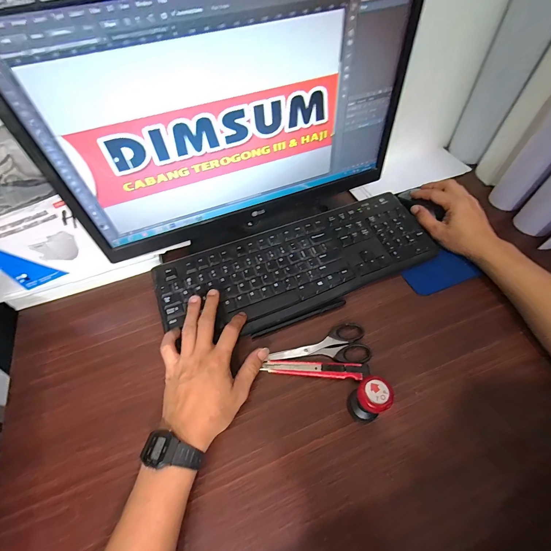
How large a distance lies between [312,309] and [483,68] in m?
0.54

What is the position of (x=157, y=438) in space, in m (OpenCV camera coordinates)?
(-0.120, 0.166, 0.293)

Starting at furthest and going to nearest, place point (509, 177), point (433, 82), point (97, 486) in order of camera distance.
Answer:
point (433, 82)
point (509, 177)
point (97, 486)

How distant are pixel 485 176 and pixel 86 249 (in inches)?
29.12

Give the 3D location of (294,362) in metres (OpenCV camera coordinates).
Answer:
(0.026, 0.116, 0.384)

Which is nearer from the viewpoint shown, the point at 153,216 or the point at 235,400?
the point at 235,400

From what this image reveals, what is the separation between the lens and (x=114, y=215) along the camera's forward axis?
14.00 inches

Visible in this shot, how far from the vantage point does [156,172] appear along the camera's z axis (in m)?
0.34

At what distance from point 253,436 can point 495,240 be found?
445 millimetres

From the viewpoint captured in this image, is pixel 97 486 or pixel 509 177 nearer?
pixel 97 486

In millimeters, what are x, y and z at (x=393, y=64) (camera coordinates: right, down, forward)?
(145, -259, 354)

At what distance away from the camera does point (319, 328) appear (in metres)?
0.42

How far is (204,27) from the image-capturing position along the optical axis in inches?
10.22

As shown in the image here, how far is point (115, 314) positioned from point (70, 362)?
9.9 cm

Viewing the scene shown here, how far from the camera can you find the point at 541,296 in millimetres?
381

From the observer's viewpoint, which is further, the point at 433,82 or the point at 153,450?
the point at 433,82

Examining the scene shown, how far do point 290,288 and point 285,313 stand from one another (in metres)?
0.04

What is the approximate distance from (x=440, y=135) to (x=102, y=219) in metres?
0.70

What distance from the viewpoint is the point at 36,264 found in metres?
0.39

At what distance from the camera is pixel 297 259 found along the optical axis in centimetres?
45.6

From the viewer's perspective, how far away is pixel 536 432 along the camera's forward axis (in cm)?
34.3

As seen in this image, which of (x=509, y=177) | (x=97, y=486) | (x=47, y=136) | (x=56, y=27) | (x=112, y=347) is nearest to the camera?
(x=56, y=27)

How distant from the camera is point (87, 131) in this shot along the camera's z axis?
11.24 inches
